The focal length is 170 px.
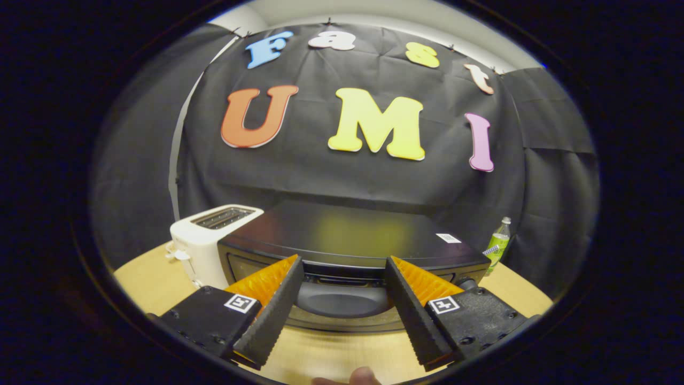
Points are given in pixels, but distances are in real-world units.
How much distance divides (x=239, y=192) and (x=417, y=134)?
69.2 cm

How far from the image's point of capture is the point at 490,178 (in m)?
0.576

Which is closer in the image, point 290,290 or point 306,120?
point 290,290

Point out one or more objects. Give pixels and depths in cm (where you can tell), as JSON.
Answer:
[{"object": "wooden table", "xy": [331, 353]}, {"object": "wide dark door handle", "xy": [342, 300]}, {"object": "green bottle", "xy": [502, 243]}, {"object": "black toaster oven", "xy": [348, 229], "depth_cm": 24.4}, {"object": "white slot toaster", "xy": [206, 244], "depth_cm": 16.5}]

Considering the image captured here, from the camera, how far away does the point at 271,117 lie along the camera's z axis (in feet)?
1.678

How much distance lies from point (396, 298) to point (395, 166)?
1.726 feet

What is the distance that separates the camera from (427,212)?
58.3 centimetres

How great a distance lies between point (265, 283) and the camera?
92mm

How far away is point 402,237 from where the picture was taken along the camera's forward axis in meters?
0.228

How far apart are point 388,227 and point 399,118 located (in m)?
0.499

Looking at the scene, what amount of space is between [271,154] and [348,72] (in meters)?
0.496

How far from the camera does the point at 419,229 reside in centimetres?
26.8

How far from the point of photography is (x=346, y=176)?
0.559 metres

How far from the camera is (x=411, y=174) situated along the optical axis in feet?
1.871

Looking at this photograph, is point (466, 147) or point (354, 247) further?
point (466, 147)

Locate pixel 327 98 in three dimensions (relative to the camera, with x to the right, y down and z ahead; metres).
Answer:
(-0.070, -0.407, 0.533)

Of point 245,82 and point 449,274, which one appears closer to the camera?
point 449,274

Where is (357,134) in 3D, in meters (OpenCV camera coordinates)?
(0.035, -0.236, 0.553)
